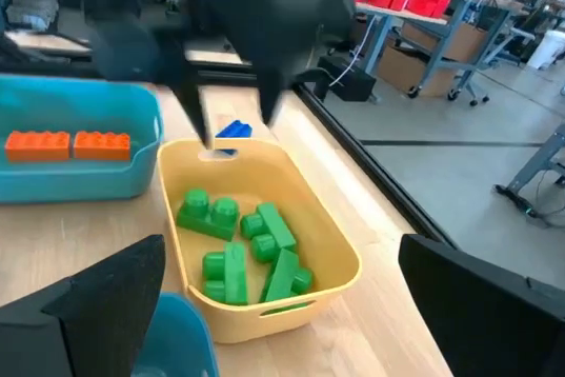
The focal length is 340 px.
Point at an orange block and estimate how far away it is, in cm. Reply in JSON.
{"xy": [32, 146], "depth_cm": 37.4}
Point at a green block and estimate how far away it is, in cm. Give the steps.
Position in the image: (212, 222)
Endpoints: (182, 205), (235, 221)
Size in the image = sqrt((235 - 182)^2 + (221 - 205)^2) = 55 px
Real size ≈ 5.6 cm
Depth = focal length * real size / size in the image = 340 * 5.6 / 55 = 34.6 cm
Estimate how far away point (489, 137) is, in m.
3.032
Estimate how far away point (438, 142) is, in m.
2.724
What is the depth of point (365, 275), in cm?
36.3
